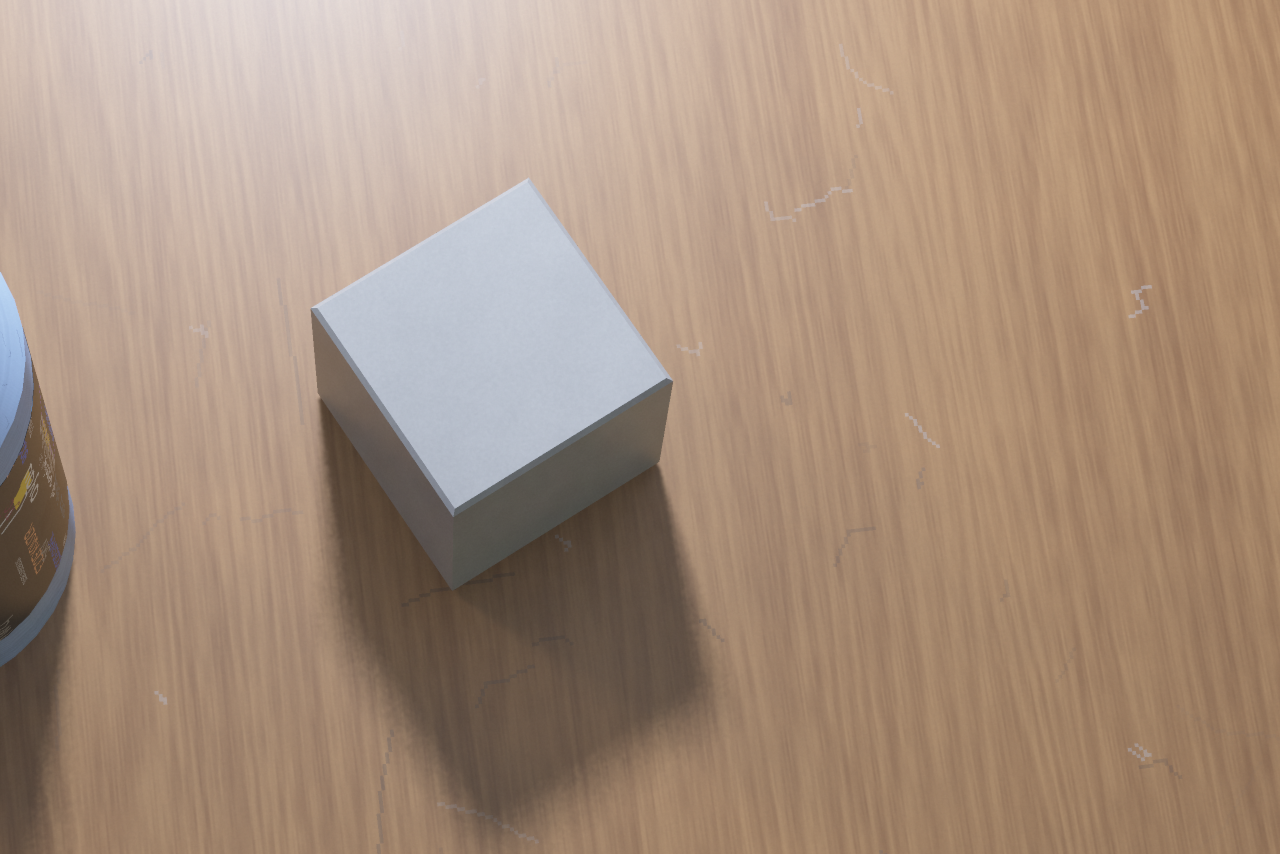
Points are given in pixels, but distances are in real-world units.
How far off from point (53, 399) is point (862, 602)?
0.170 meters

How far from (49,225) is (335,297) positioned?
86mm

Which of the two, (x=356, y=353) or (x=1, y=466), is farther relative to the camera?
(x=356, y=353)

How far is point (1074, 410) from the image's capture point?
2.608 ft

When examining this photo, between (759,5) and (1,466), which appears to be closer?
(1,466)

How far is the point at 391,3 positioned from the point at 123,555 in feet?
0.439

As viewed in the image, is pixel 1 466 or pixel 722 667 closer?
pixel 1 466

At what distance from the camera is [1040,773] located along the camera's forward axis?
2.523ft

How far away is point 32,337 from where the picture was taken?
2.587 feet

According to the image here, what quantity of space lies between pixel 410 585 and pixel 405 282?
2.68 inches

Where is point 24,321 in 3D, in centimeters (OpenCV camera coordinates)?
(-12.6, -2.2, 79.0)

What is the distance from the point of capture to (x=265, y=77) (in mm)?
810

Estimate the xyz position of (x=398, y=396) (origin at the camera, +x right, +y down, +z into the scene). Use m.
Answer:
(-0.046, -0.006, 0.735)

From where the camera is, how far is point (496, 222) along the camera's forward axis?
74.8cm

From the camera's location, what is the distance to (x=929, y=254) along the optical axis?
80.5cm

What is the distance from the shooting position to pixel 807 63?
2.683ft

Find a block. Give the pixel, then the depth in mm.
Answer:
(490, 382), 737 mm

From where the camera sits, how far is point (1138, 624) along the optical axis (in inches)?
30.72
